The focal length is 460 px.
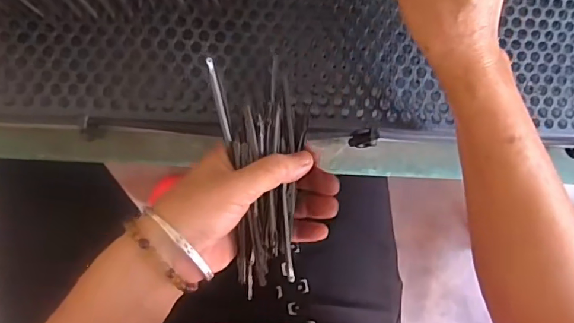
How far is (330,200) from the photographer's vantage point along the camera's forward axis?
1.052ft

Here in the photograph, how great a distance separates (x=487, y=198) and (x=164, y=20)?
0.826 ft

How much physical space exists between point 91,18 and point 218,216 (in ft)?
0.558

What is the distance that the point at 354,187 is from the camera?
1.637ft

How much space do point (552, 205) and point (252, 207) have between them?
7.35 inches

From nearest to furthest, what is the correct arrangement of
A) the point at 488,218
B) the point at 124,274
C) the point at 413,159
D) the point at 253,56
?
the point at 124,274 → the point at 488,218 → the point at 253,56 → the point at 413,159

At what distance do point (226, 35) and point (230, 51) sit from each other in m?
0.012

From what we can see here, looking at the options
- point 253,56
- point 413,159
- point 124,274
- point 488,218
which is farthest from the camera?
point 413,159

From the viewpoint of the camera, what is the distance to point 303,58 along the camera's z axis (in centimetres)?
35.4

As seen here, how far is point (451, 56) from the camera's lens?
0.269 metres

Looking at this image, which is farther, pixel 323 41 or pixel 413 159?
pixel 413 159

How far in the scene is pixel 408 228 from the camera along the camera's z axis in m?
1.099

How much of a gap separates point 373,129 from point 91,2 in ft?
0.718

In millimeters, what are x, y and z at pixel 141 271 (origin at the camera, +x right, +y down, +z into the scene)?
(-86, 65, 273)

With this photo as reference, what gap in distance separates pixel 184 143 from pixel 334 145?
0.138 m

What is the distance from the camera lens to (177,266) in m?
0.280

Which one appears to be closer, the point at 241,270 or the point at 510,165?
the point at 510,165

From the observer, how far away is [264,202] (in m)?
0.311

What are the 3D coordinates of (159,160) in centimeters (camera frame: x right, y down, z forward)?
(-11.4, -0.1, 41.6)

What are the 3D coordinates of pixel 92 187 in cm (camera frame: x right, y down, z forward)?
(-23.4, 3.2, 55.6)

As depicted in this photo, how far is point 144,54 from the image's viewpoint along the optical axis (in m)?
0.326

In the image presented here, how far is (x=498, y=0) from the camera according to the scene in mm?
255
